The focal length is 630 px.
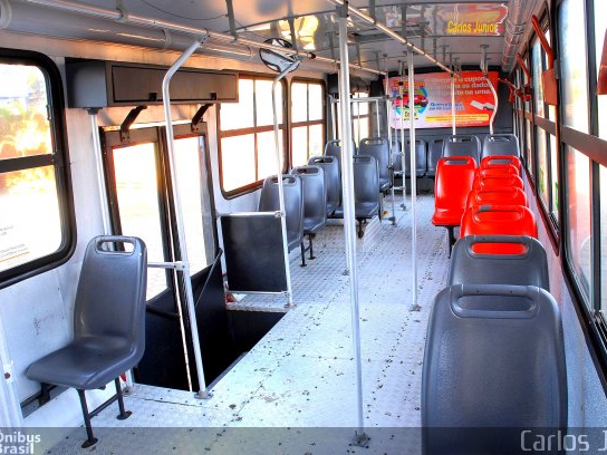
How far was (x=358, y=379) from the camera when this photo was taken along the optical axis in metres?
3.34

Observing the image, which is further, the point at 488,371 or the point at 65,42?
the point at 65,42

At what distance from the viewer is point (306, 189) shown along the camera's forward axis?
7.47 m

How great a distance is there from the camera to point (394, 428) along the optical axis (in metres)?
3.44

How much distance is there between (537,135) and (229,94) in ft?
10.4

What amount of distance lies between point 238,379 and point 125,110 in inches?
81.2

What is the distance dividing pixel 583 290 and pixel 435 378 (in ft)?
3.45

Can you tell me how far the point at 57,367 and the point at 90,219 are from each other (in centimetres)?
104

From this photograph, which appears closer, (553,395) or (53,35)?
(553,395)

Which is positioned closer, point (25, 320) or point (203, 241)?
point (25, 320)

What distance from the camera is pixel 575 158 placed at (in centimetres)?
323

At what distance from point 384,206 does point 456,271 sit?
7.17 meters

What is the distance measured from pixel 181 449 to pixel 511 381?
6.52ft

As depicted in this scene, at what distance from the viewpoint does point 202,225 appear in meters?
5.92

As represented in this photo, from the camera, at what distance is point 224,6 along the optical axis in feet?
12.9

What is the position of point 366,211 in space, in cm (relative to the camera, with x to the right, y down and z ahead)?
(79, -20, 791)

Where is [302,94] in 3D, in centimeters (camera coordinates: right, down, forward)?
(-1, -198, 941)

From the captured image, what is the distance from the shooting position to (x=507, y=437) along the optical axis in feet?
7.04

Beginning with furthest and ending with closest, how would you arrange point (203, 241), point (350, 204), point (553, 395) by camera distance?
point (203, 241) → point (350, 204) → point (553, 395)

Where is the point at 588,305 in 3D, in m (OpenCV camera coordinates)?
(1.17, 0.32, 2.58)

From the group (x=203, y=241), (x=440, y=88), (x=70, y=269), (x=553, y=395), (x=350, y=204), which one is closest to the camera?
(x=553, y=395)

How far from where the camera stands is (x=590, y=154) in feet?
6.86

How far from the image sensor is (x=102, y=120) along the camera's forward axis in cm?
430
